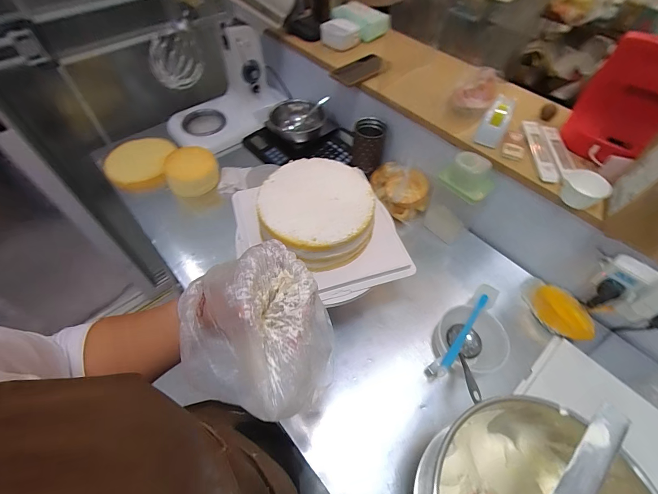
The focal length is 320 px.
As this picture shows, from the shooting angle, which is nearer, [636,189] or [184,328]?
[184,328]

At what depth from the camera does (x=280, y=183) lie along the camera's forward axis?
21.19 inches

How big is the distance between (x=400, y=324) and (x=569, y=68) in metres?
1.990

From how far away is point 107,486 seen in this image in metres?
0.187

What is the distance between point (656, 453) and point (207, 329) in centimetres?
73.7

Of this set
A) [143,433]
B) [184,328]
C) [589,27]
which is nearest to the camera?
[143,433]

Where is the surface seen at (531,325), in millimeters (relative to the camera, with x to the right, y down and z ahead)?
(446, 174, 710)

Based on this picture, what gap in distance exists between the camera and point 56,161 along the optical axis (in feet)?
3.611

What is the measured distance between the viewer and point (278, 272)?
0.980 ft

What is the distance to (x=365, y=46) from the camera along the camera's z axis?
0.910m

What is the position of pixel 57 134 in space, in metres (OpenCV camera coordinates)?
(-0.895, -0.372, 1.059)

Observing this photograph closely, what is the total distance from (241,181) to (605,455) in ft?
2.794

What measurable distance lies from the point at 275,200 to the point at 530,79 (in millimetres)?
2043

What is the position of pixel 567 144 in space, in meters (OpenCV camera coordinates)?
(0.489, -0.210, 0.658)

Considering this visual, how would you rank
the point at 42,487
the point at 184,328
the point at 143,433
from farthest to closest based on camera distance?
the point at 184,328, the point at 143,433, the point at 42,487

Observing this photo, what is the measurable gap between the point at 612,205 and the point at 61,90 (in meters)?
1.411

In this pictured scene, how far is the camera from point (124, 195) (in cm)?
91.5

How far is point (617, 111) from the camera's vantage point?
1.912 feet

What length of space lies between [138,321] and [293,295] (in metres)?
0.199

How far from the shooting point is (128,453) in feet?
0.696

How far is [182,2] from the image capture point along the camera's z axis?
82.3cm

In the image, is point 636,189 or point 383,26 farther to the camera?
point 383,26
